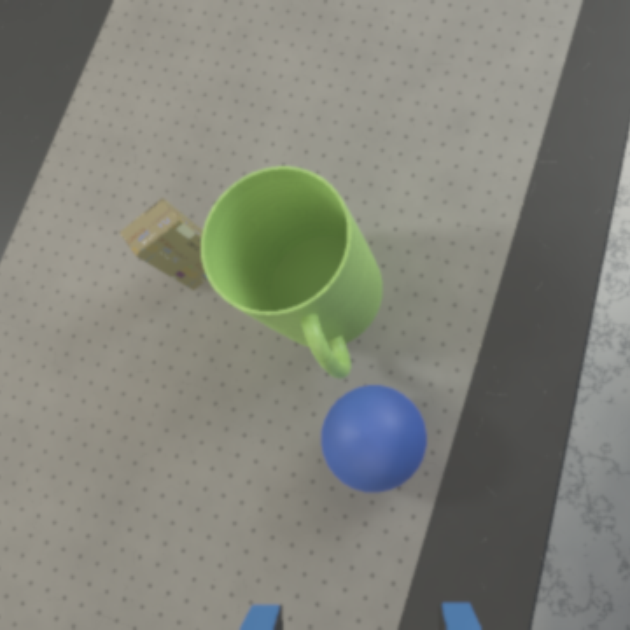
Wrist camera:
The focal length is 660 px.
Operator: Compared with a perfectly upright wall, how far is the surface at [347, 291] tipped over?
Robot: 0°
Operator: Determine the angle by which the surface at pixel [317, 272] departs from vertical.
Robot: 90°
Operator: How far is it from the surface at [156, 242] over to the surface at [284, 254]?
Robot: 9.6cm
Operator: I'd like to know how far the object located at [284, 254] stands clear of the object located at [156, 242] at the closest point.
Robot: 3.5cm
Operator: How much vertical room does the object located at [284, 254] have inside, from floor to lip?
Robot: 10.8cm
